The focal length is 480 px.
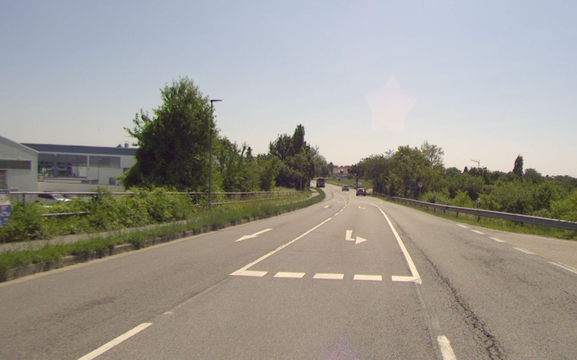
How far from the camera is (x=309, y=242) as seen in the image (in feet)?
44.8

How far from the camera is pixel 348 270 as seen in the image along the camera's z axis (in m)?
8.70

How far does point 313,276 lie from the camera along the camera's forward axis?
818 centimetres

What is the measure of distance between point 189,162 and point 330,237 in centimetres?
1271

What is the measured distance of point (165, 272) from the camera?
8.58 meters

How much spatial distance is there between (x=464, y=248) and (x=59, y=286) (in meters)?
9.63

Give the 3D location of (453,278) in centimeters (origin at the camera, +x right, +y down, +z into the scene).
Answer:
(285, 163, 801)

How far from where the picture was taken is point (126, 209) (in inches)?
670

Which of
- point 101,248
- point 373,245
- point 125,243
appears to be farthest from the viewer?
point 373,245

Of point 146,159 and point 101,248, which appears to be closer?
point 101,248

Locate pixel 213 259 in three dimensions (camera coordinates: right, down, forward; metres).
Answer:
(-1.57, 1.62, 10.23)

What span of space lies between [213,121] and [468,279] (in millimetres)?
20823

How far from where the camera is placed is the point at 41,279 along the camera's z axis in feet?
26.4

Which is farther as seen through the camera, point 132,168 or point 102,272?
point 132,168

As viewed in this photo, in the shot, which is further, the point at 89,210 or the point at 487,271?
the point at 89,210

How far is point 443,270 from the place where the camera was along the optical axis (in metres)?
8.79

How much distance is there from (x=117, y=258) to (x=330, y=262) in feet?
14.7

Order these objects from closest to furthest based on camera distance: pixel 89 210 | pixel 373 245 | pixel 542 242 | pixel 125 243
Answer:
pixel 125 243 < pixel 373 245 < pixel 542 242 < pixel 89 210

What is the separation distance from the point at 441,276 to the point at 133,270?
5.50 metres

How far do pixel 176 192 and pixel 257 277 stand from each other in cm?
1461

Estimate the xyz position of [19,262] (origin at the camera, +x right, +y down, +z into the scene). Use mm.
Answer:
(-4584, 1370, 8558)

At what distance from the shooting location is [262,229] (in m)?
18.4

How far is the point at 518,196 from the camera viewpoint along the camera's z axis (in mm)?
49313
